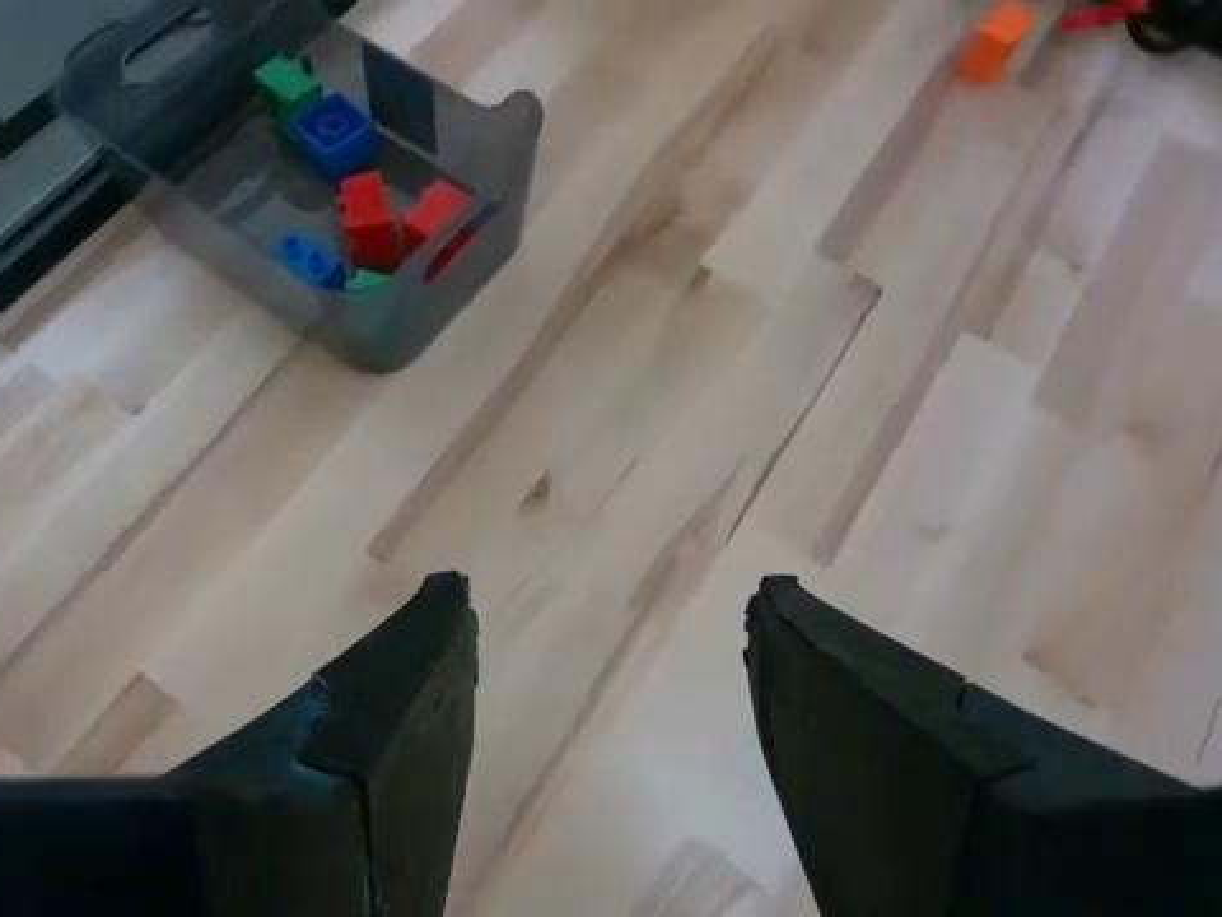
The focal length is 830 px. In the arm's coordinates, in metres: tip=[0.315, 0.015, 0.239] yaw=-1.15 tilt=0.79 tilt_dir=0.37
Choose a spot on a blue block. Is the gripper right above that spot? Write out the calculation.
Blue block: at (337, 138)
Going straight down, the gripper lands at: (537, 774)
Error right in the picture ~ -0.108 m
Error up in the picture ~ 0.309 m
Picture right, in the arm's axes = (cos(yaw), sin(yaw)) = (cos(-1.15), sin(-1.15)) = (0.408, -0.913)
Picture up, in the arm's axes = (-sin(yaw), cos(yaw)) = (0.913, 0.408)
Move = error right * picture right + error up * picture up = -0.108 * (0.408, -0.913) + 0.309 * (0.913, 0.408) = (0.238, 0.225) m
Target = tip + move = (0.315, 0.015) + (0.238, 0.225) = (0.553, 0.240) m
Length of the move = sqrt(0.238**2 + 0.225**2) = 0.328 m
Lined up (within 0.02 m)? 0.328 >= 0.02, so no
